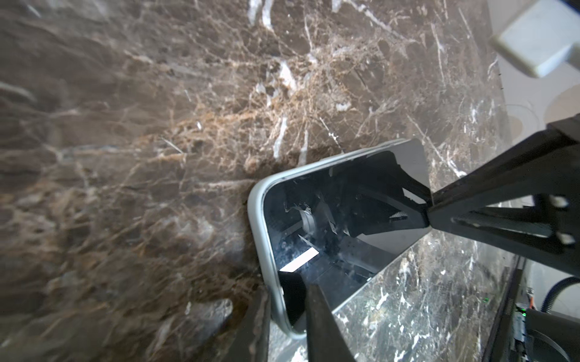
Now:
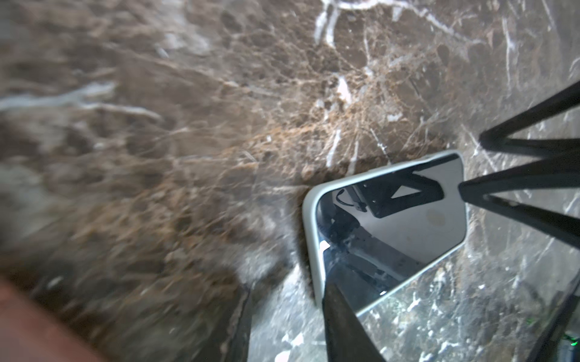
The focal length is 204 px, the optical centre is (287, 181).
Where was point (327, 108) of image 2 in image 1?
[270, 93]
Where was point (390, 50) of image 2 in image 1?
[332, 39]
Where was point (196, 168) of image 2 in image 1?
[93, 161]
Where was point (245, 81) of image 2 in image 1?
[162, 58]
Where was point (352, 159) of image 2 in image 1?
[302, 149]
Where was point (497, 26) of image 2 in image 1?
[427, 29]
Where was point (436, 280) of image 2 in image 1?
[401, 271]
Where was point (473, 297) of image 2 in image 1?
[437, 284]
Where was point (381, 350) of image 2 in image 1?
[355, 356]
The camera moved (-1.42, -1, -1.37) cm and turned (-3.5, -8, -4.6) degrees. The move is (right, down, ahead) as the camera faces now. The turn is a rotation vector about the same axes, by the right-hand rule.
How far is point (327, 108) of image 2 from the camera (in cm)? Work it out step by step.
Match in image 1: (270, 93)
Lens distortion: small, but non-square pixels can throw off triangulation
Estimated depth ≈ 11.9 cm
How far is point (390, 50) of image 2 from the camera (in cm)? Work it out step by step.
Match in image 1: (332, 39)
Lens distortion: small, but non-square pixels can throw off triangulation
Estimated depth ≈ 14.1 cm
